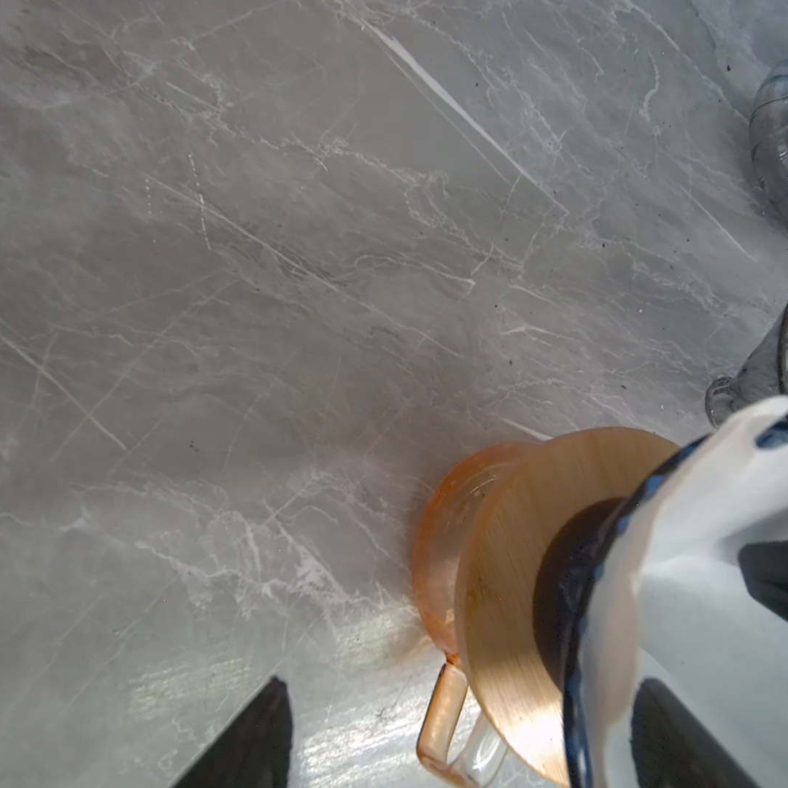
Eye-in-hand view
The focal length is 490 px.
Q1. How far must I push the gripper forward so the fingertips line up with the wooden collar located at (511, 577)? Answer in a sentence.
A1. The fingertips would draw even with the wooden collar located at (511, 577) after a forward move of 44 millimetres.

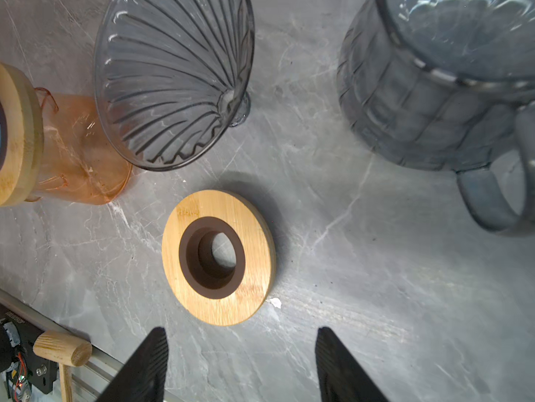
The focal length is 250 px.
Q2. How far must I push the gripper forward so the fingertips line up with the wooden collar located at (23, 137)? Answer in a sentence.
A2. The fingertips would draw even with the wooden collar located at (23, 137) after a forward move of 104 millimetres.

